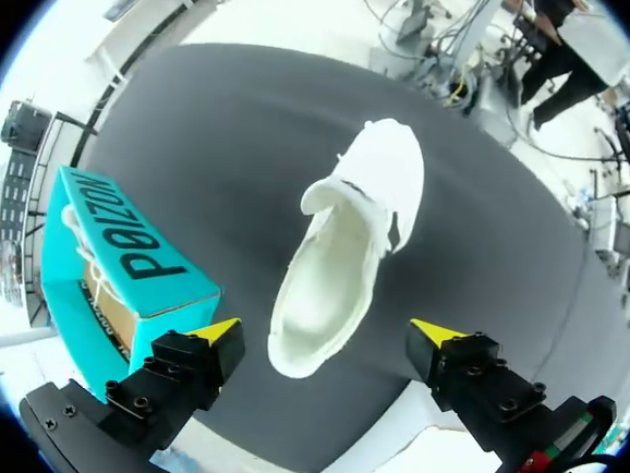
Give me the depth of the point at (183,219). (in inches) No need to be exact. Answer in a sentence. The z-distance from the camera to the point at (183,219) is 12 inches.
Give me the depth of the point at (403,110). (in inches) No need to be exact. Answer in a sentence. The z-distance from the camera to the point at (403,110) is 11 inches.
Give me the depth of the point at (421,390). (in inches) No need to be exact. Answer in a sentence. The z-distance from the camera to the point at (421,390) is 9 inches.
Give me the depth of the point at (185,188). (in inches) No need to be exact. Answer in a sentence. The z-distance from the camera to the point at (185,188) is 13 inches.
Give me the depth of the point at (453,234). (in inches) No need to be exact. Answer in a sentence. The z-distance from the camera to the point at (453,234) is 10 inches.
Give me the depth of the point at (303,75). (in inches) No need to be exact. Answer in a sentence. The z-distance from the camera to the point at (303,75) is 12 inches.
